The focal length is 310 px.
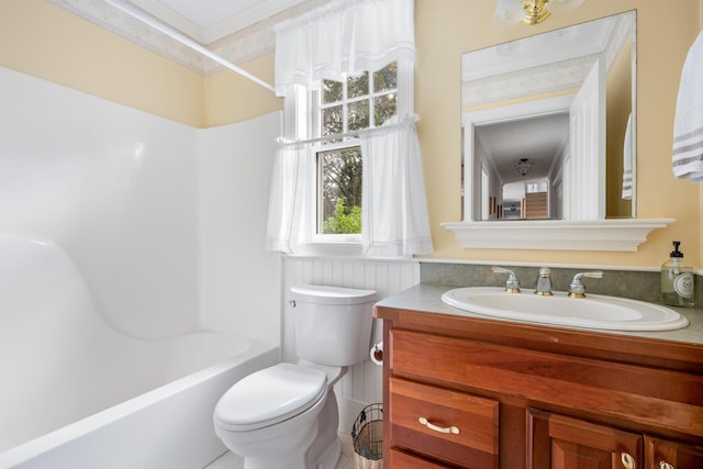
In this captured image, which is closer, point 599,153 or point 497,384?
point 497,384

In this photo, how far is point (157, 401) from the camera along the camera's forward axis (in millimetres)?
1299

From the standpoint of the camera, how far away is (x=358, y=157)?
1811 mm

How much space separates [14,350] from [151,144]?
4.28ft

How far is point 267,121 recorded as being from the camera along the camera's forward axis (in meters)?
1.99

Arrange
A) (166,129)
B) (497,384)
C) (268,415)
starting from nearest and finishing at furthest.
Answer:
1. (497,384)
2. (268,415)
3. (166,129)

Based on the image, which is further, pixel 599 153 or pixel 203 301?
pixel 203 301

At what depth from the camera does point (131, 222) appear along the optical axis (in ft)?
6.45

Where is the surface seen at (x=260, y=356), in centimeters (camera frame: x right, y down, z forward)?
(-52, 70, 180)

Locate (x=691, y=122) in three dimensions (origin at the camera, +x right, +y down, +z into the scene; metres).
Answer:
(0.81, -0.27, 0.75)

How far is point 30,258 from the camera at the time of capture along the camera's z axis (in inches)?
62.4

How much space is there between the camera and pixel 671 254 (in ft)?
3.44

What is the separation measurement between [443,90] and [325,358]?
1.43 meters

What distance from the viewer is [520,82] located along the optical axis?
1353mm

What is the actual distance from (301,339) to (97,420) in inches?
32.7

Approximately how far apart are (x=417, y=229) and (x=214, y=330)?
1682 millimetres

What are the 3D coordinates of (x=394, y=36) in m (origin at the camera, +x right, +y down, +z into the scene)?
(0.21, -0.96, 1.52)

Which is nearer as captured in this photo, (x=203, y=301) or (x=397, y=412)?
(x=397, y=412)

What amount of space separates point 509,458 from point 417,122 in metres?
1.37

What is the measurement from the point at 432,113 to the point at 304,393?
139 cm

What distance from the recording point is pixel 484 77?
1414mm

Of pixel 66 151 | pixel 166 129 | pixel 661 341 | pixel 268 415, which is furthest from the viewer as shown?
pixel 166 129

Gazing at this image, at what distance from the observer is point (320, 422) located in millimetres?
1510
